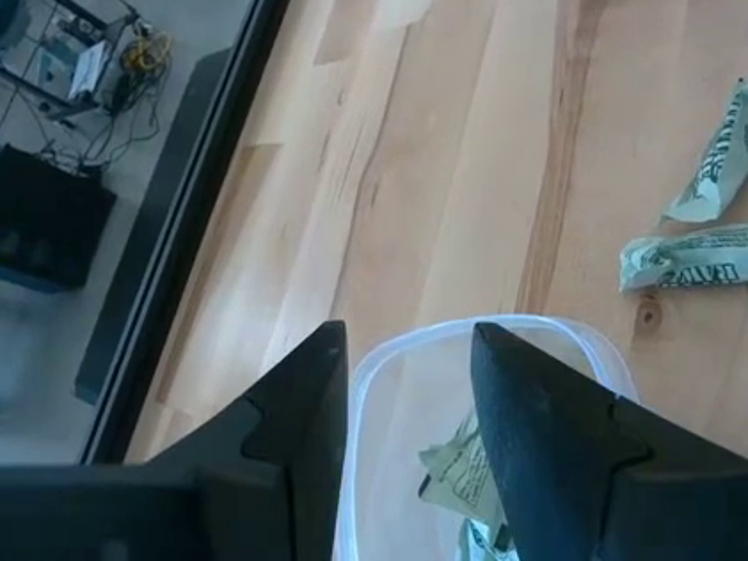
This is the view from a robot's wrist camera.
> you need to point at the green packet at (738, 141) - up or down in your camera picture? Answer in a sentence.
That's a move up.
> What is the remaining forward travel for the fingers to reach the green packet at (738, 141)? Tell me briefly.
About 8.2 cm, forward only.
> Looking at the image, is the green packet at (738, 141) situated on the gripper's left or right? Tell me briefly.
Right, that's it.
